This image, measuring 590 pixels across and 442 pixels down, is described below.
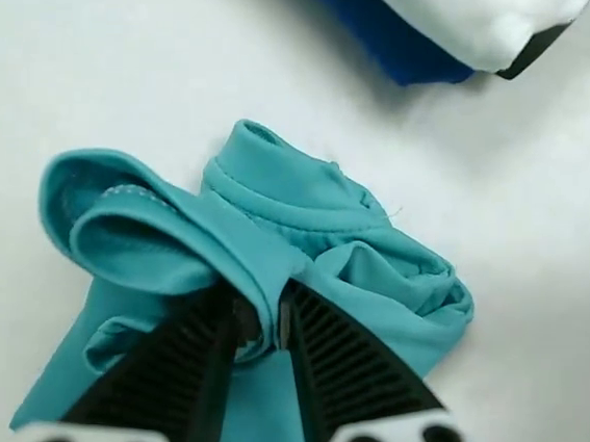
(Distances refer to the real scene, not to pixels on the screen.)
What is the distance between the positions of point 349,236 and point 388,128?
4.6 cm

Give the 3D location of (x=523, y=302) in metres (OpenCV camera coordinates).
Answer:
(0.083, 0.029, 0.176)

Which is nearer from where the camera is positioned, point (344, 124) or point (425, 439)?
point (425, 439)

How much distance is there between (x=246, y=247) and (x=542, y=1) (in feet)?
0.310

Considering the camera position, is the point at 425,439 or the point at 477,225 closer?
the point at 425,439

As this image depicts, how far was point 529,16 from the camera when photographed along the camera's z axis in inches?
4.64

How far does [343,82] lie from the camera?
6.66 inches

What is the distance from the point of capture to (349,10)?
0.147 meters

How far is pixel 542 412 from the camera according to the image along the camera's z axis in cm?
18.2

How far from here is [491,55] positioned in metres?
0.124

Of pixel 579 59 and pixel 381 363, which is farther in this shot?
pixel 579 59

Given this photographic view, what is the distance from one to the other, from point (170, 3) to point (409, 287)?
13.0 cm

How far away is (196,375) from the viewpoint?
9.2cm

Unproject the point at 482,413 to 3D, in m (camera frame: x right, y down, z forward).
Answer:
(0.071, 0.073, 0.184)

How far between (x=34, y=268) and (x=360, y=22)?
6.16 inches

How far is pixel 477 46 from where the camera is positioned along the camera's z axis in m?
0.124

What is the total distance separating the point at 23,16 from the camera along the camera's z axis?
175 millimetres
